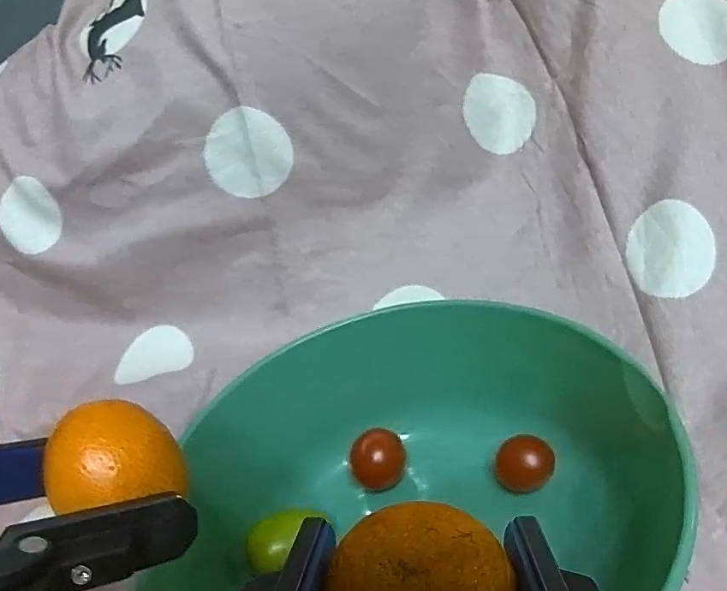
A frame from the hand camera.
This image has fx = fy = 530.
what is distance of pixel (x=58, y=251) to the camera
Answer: It's 15.2 in away.
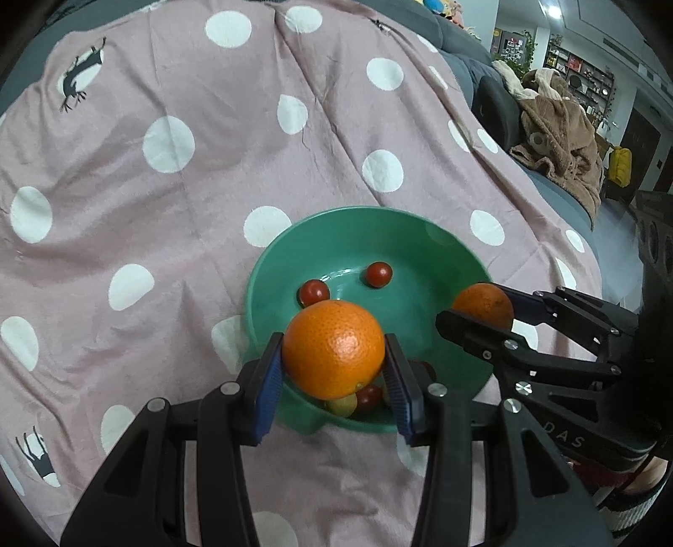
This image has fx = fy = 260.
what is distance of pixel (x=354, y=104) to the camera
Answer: It's 13.4 in away.
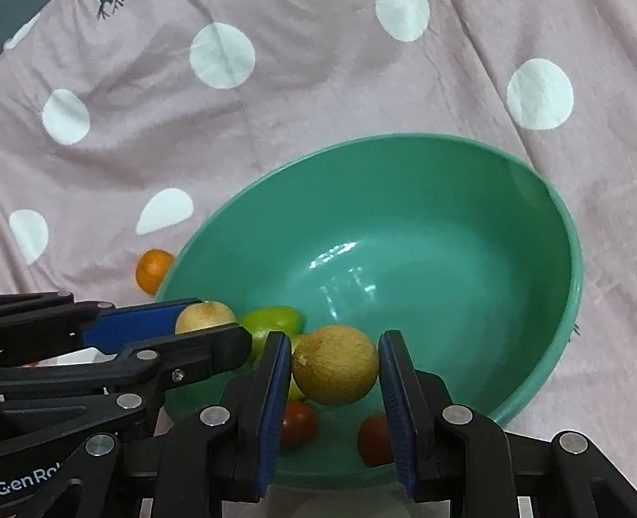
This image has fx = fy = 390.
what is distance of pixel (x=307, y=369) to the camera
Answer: It's 4.3 in away.
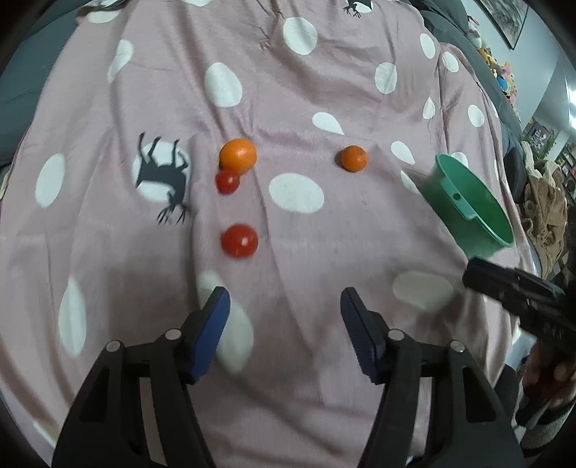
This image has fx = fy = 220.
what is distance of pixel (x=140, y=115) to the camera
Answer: It's 6.9 in away.
